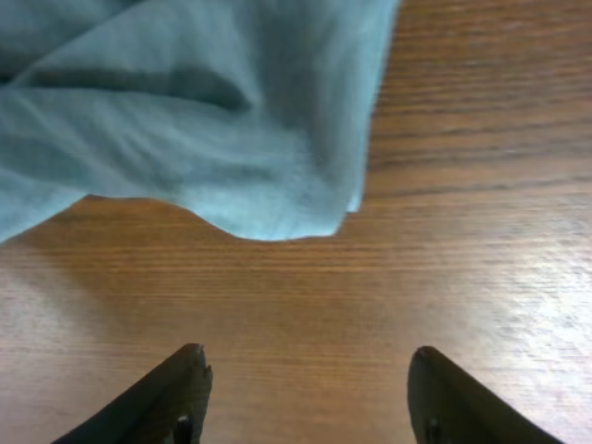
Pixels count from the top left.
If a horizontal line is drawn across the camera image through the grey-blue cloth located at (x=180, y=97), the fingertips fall below it.
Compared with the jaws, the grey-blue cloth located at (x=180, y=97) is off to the left.
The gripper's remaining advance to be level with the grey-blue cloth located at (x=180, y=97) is 6 cm.
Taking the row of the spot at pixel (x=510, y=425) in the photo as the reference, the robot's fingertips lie above it.
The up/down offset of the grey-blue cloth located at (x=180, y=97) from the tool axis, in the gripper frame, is 5 cm up.
